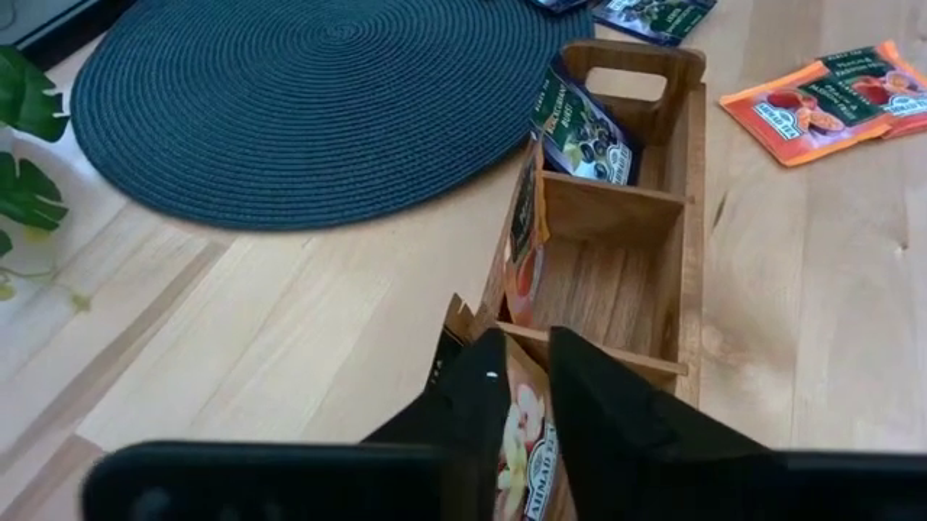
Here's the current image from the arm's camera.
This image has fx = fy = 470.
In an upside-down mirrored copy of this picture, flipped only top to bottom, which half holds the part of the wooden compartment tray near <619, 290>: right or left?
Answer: Right
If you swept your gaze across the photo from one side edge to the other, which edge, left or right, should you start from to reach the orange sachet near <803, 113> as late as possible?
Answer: Left
